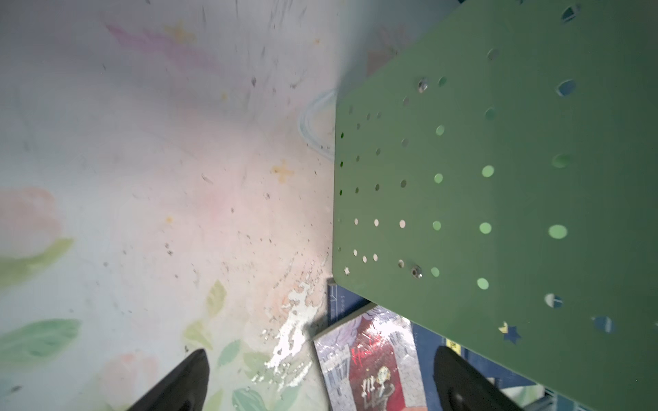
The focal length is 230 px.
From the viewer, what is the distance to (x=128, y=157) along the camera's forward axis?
187 millimetres

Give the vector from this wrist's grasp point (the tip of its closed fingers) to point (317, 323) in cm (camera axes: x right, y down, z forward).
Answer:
(-0.2, 6.0, 18.3)

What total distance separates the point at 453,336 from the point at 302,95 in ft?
0.822

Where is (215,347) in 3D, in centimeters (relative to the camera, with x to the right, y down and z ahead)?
(-10.1, 11.0, 22.3)

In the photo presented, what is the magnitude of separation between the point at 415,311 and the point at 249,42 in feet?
0.903

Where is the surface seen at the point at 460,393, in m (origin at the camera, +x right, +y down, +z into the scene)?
(0.046, 0.051, 0.074)

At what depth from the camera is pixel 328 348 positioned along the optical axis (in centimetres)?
26.8

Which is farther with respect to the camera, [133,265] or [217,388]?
[217,388]

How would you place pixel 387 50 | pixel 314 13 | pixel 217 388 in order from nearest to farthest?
pixel 217 388 → pixel 314 13 → pixel 387 50

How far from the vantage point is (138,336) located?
0.637 feet

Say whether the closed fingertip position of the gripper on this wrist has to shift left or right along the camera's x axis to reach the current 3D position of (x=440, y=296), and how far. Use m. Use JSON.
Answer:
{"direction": "right", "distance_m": 0.083}

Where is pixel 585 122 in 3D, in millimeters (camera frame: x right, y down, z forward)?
(114, -41, 100)

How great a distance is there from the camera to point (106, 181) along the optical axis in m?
0.182

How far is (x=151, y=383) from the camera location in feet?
0.655

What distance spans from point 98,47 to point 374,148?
0.758 ft

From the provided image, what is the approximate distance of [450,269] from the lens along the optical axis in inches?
5.94

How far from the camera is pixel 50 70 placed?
0.543ft

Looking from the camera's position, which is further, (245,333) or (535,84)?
(245,333)

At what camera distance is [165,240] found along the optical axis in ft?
0.659

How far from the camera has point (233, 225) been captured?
0.743 ft

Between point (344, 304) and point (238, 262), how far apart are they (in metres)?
0.136

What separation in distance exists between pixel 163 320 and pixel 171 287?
2.7 cm

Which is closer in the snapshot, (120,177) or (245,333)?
(120,177)

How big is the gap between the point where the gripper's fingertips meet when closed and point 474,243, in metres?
0.111

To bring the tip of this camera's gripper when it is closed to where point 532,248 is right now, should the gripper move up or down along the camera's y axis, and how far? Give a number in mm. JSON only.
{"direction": "up", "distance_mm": 40}

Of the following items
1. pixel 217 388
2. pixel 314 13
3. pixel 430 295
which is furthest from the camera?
pixel 314 13

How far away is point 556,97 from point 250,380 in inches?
12.05
